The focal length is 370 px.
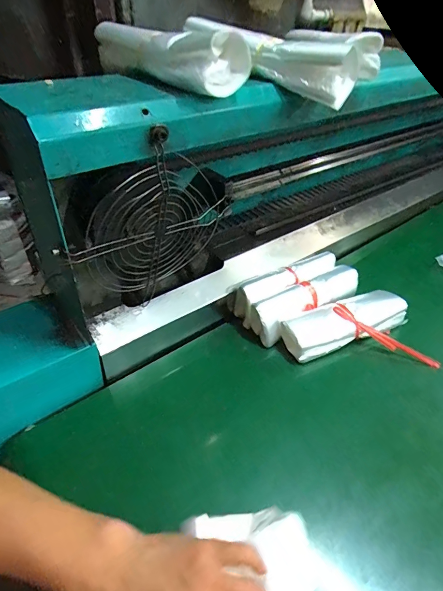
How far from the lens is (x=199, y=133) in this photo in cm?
37.2

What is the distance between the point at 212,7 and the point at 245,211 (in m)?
1.06

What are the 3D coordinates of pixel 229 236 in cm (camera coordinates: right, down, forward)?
(1.3, -9.3, 58.6)

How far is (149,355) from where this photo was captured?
1.786 feet

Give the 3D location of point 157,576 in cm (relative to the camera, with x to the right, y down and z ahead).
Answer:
(-4.4, 19.5, 25.9)

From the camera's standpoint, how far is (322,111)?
18.39 inches

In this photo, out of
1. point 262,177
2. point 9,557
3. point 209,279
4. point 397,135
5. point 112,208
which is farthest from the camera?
point 397,135

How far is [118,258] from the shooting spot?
40.2 cm

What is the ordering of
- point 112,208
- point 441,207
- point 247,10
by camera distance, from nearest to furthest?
point 112,208 < point 441,207 < point 247,10

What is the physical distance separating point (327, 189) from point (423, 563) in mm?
541

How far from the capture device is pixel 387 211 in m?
0.78

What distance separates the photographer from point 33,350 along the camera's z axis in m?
0.45

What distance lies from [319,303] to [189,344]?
0.701 ft

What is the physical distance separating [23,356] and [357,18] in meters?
1.69

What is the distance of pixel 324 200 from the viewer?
2.260 feet

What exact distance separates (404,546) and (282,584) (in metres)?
0.14

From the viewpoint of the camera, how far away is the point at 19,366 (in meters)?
0.42

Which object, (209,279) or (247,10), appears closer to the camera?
(209,279)

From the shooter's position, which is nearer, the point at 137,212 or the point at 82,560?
the point at 82,560

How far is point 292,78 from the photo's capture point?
1.363ft

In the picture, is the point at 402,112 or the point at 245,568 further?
the point at 402,112

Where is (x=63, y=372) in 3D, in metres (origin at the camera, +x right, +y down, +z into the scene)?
(-0.193, 0.094, 0.457)

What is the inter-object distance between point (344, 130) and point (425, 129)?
0.26 metres
